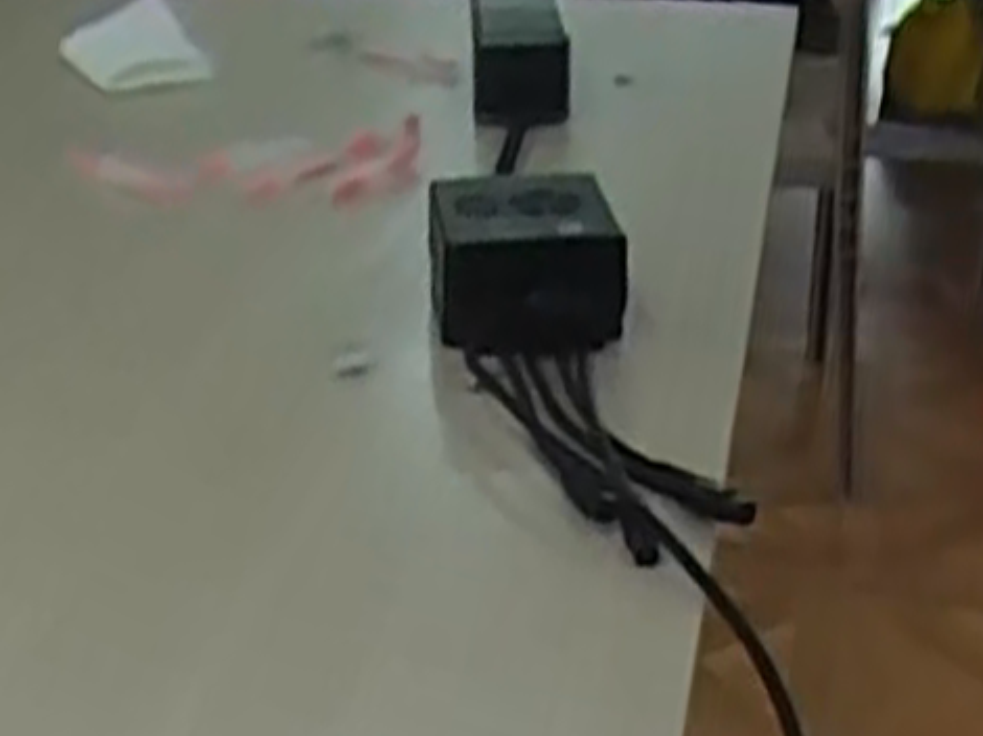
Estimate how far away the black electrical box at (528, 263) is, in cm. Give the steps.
Edges: (430, 263), (628, 263)
Actual size: about 8.6 cm
Apparent size = 628 - 430 = 198 px
Focal length: about 1670 px
Depth = focal length * actual size / apparent size = 1670 * 8.6 / 198 = 72.5 cm
